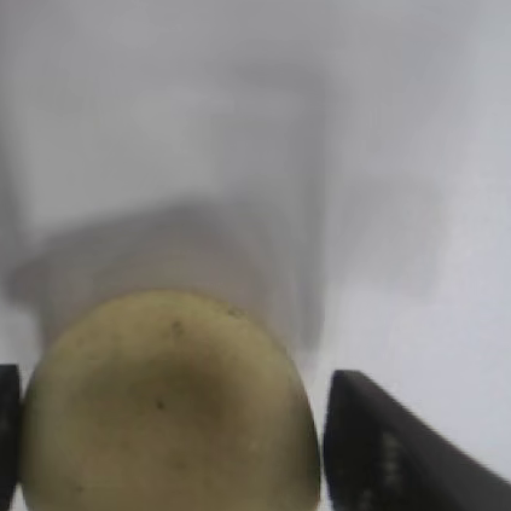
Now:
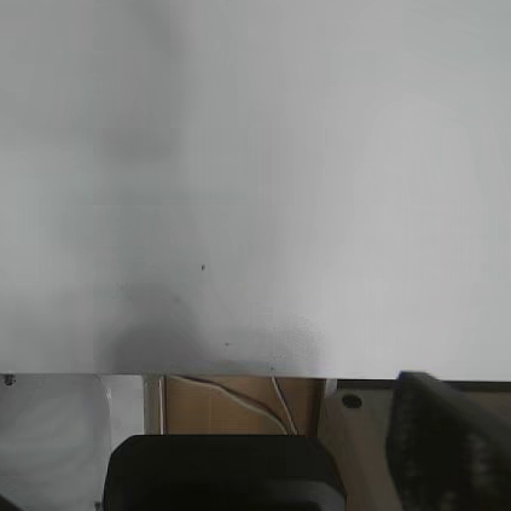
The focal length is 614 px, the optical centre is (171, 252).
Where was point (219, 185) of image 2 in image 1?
out of view
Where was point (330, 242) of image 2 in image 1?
out of view
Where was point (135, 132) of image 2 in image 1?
out of view
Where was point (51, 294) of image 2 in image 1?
out of view
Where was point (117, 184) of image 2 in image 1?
out of view
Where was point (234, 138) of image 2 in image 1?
out of view
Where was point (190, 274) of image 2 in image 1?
out of view
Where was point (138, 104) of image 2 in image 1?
out of view
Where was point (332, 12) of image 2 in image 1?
out of view
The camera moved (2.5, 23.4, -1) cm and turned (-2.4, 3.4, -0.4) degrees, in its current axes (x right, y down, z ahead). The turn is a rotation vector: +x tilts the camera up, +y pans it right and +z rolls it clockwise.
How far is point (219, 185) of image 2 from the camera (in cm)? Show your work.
Match in image 1: out of view, so can't triangulate
Depth ≈ 28.1 cm
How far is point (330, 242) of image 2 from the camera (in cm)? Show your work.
Match in image 1: out of view, so can't triangulate
Depth ≈ 28.9 cm
